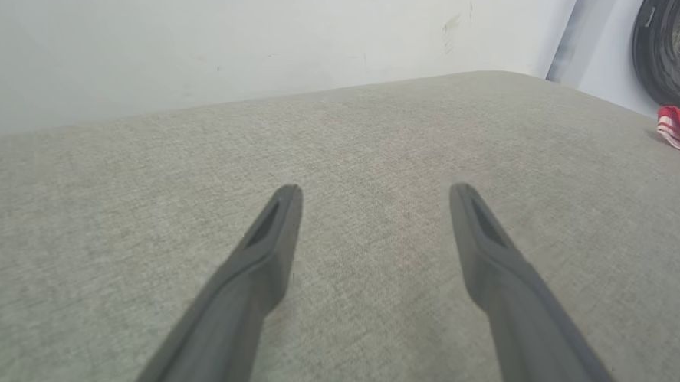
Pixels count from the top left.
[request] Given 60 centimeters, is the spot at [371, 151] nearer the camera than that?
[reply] Yep
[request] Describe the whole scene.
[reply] Two grey gripper fingers reach out over a wide, mostly empty grey surface with a speckled, fabric-like look. A white wall with a few scuff marks runs behind it. At the right edge, a dark round object and a red and white item are partly in view.
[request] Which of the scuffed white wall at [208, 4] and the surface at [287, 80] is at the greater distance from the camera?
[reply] The surface at [287, 80]
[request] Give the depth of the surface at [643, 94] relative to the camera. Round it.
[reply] ~85 centimeters
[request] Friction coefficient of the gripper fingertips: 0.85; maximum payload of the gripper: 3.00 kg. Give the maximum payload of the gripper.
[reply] 3.00 kg
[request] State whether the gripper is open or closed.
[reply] It is open.
